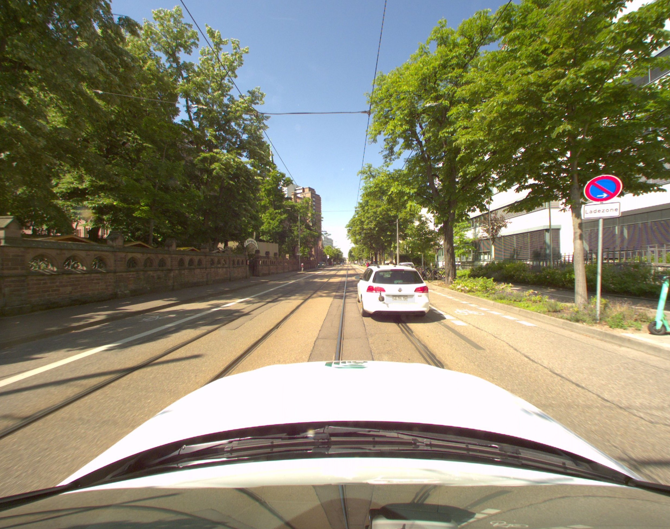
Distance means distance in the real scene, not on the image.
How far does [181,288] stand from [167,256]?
2.04 m

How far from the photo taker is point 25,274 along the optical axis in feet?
26.8

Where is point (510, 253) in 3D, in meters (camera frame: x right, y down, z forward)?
(18.06, -1.15, 26.37)

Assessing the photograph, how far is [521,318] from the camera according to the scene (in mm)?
7051

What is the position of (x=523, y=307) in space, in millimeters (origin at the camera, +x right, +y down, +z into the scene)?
(5913, 1322, 8037)

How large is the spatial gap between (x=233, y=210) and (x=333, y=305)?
60.1 ft

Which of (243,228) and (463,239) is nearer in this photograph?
(243,228)

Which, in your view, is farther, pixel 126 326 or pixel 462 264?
pixel 462 264

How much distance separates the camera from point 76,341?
19.4 feet

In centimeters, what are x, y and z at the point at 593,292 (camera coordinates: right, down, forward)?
(1075, 114, 1059)

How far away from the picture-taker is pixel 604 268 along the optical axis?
11527 mm

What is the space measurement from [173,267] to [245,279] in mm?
9757

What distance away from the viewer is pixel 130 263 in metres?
12.2

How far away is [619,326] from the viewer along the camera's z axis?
18.4 feet

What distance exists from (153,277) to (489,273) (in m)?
21.0

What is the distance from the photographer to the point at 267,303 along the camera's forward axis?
34.1 ft

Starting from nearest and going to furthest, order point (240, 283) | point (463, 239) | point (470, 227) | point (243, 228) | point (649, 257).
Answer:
point (649, 257), point (240, 283), point (243, 228), point (463, 239), point (470, 227)

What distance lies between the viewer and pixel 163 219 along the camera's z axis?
68.4ft

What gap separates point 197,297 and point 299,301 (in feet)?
19.1

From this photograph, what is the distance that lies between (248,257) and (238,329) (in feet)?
67.3

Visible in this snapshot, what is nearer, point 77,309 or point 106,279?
point 77,309

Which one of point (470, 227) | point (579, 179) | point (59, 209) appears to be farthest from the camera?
point (470, 227)

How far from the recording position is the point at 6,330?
264 inches
